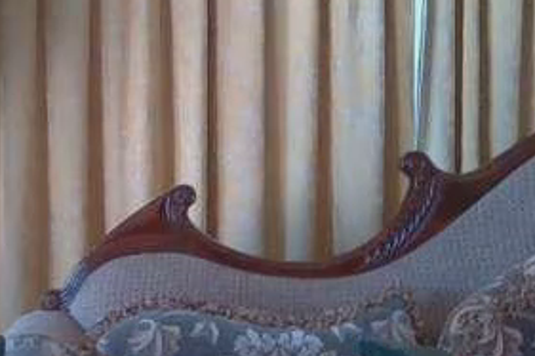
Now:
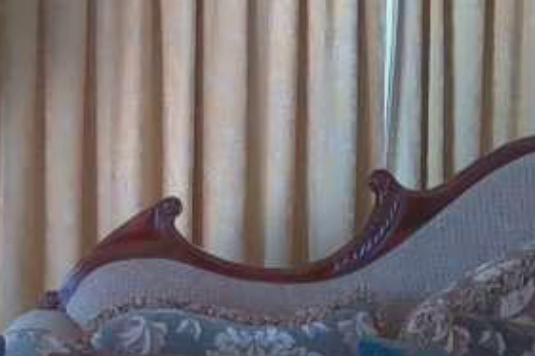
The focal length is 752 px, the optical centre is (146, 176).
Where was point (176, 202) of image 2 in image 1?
[188, 190]
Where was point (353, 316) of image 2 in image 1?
[388, 316]
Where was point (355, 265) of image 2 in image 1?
[387, 258]
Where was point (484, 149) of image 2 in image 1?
[524, 128]
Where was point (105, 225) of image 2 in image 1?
[113, 217]
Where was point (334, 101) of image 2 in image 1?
[359, 78]
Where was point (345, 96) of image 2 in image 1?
[371, 71]
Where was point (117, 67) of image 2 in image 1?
[123, 45]
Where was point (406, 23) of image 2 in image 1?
out of view
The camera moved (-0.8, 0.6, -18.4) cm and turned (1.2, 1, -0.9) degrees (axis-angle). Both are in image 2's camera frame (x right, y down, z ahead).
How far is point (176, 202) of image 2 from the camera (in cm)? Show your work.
In image 1: (188, 190)
Lens distortion: small
With the camera's turn undone = (188, 190) rotated by (-1.2, -1, 0.9) degrees = (175, 206)
Shift in y = 206 − 202 = 4 px, too small to triangulate
Depth ≈ 201.8 cm
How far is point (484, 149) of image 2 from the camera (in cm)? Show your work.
In image 1: (524, 128)
Lens distortion: small
With the camera's turn undone = (524, 128) rotated by (-1.2, -1, 0.9) degrees = (508, 150)
Shift in x = 508 − 484 = 24 px
Pixels from centre = 508 − 146 = 362 px
Depth = (focal length × move right − pixels from centre × move ahead) ÷ shift = (752 × (-0.8) − 362 × (-18.4)) ÷ 24 = (-601.6 − (-6660.8)) ÷ 24 = 6059.2 ÷ 24 = 252.5 cm
